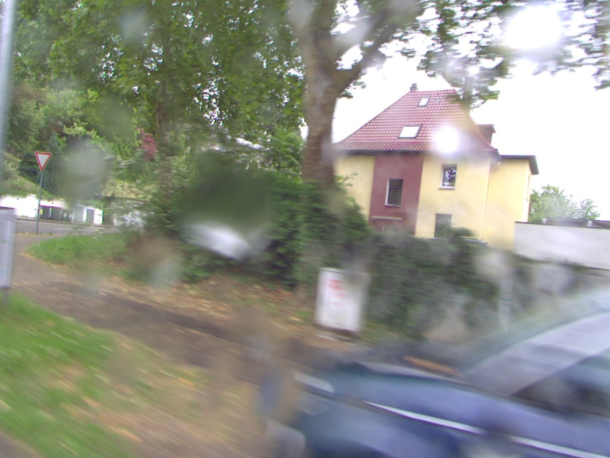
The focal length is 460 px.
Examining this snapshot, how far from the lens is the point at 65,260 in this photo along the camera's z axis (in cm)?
1087

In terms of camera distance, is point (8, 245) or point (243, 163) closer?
point (8, 245)

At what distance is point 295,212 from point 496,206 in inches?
842

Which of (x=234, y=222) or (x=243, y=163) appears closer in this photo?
(x=234, y=222)

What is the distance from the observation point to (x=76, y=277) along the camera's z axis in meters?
9.15

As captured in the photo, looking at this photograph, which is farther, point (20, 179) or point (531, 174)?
point (20, 179)

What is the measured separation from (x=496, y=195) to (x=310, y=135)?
871 inches

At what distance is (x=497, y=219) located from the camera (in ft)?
89.6

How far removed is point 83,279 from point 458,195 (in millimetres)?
23392

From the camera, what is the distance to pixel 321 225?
827 centimetres

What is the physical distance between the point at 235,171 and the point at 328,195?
266cm

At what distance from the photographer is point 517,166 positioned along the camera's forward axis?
88.6 feet

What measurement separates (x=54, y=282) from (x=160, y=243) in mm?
3064

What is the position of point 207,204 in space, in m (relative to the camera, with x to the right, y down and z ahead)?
(-2.13, -0.52, 10.04)

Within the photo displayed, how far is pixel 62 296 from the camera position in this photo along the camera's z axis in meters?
7.07

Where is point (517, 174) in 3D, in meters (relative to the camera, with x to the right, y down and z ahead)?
(12.31, -3.04, 26.98)

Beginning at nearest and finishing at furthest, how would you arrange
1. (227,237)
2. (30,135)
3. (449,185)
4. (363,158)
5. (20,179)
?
(227,237) → (449,185) → (363,158) → (20,179) → (30,135)

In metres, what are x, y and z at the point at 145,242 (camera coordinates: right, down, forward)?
(-4.14, 0.34, 11.84)

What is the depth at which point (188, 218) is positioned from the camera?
10723mm

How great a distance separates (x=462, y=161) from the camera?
27.9 meters

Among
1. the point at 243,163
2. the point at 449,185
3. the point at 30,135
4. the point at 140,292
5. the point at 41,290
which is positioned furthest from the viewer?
the point at 30,135

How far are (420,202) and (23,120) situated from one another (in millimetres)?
36915

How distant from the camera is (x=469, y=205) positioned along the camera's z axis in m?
27.5
